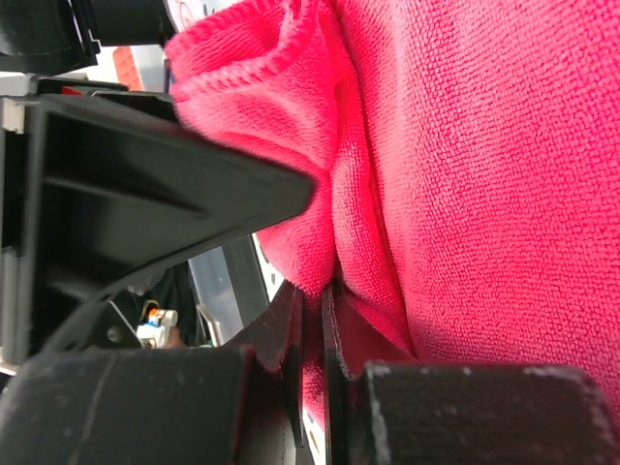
In this photo, of the spot at pixel (187, 355) and the spot at pixel (94, 157), the more distant one is the spot at pixel (94, 157).
In this image, the spot at pixel (255, 222) is behind the spot at pixel (426, 239) by roughly 2.4 cm.
The photo places the spot at pixel (564, 44) at a depth of 6.4 cm.
The estimated distance from the spot at pixel (149, 251) to the spot at pixel (187, 355) is 10.9 cm.
The front-to-back separation from the spot at pixel (217, 115) back to the spot at pixel (149, 251) is 2.2 cm.
